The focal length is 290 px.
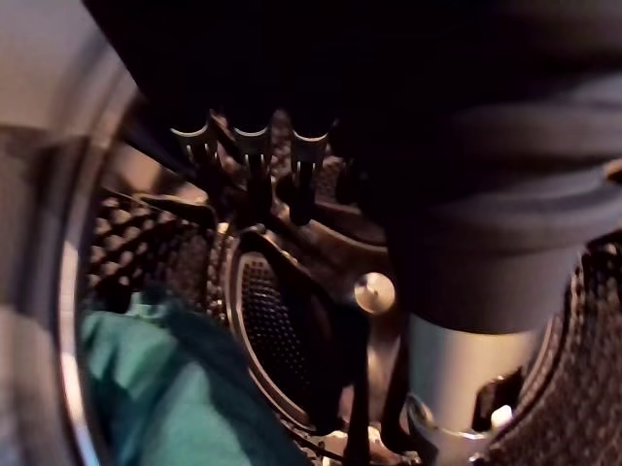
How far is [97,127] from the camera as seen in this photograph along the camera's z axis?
0.134 m

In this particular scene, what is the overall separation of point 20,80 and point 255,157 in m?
0.099

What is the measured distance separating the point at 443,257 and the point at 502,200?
0.026 meters

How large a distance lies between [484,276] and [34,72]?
196 mm

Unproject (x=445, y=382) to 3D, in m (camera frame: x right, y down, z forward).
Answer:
(0.055, 0.061, 0.127)

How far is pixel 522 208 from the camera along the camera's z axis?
8.0 cm

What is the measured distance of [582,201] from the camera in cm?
8.0

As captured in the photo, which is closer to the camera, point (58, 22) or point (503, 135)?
point (503, 135)

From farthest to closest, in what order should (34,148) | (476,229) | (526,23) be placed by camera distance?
(34,148), (476,229), (526,23)

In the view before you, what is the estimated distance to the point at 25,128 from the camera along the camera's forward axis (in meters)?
0.118

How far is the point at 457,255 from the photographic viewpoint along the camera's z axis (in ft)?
0.311

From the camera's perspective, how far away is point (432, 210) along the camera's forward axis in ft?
0.293

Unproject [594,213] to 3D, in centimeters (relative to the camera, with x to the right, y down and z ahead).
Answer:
(7.5, -0.8, 8.0)

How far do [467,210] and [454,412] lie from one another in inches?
3.94

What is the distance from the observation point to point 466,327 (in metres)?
0.100

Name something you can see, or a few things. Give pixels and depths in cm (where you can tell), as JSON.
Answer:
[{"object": "teal cloth", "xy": [159, 389]}, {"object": "perforated drum", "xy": [283, 319], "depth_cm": 52.1}]

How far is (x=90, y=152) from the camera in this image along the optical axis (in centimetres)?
13.0
